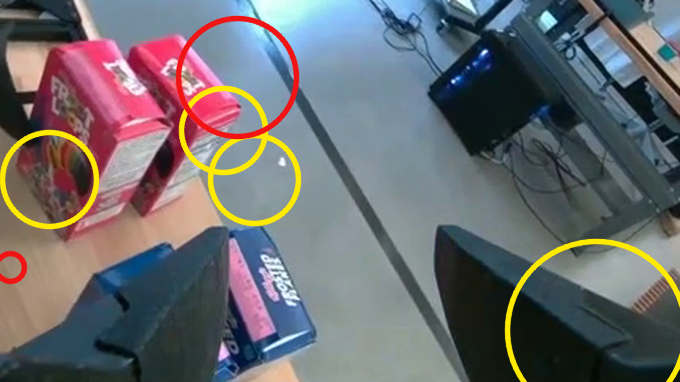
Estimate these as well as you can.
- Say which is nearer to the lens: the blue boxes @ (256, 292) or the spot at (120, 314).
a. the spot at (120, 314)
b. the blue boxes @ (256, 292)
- a
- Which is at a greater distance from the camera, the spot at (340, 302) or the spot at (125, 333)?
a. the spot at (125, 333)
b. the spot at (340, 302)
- b
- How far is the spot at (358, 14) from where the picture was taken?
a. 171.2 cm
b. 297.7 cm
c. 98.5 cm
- b
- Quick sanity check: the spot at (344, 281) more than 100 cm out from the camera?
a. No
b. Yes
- b
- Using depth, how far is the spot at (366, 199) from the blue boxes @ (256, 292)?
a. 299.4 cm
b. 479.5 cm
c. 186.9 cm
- c
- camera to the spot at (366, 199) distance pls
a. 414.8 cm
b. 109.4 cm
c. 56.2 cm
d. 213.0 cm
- d
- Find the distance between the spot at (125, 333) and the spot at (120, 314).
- 0.5 cm.
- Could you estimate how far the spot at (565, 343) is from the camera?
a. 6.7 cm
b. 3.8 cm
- a
